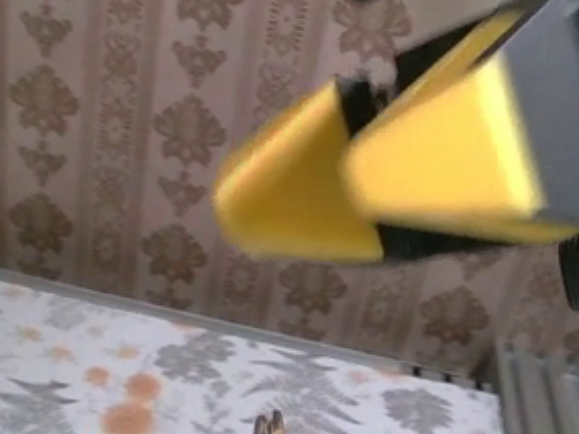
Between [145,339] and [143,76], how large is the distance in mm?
237

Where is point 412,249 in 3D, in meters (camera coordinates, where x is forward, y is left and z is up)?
(0.256, -0.039, -0.010)

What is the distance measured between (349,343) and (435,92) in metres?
0.66

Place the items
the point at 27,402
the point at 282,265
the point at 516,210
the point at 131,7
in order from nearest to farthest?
the point at 516,210, the point at 27,402, the point at 131,7, the point at 282,265

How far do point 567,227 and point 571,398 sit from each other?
0.62 metres

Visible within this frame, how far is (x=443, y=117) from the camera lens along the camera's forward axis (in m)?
0.17

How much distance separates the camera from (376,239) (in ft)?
0.82

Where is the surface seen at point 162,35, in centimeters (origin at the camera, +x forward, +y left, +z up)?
(68.7, 11.2, 15.9)

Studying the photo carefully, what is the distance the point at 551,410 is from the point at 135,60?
1.592 ft

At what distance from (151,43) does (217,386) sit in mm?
303

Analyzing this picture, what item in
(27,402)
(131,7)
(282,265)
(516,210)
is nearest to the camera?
(516,210)

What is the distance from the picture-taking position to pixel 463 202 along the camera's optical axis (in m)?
0.17

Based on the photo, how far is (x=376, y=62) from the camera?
67.6 cm

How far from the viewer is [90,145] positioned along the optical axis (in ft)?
2.46

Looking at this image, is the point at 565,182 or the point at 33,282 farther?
the point at 33,282

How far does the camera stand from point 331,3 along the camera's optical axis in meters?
0.66

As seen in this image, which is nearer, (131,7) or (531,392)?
(131,7)

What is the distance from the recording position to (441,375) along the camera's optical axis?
771 mm

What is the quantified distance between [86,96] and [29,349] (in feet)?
0.77

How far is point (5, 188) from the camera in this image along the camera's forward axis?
786 mm

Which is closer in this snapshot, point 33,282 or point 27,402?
point 27,402

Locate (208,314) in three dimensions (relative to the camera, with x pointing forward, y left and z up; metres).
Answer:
(0.827, 0.085, -0.101)

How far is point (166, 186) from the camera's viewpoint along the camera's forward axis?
0.76 metres
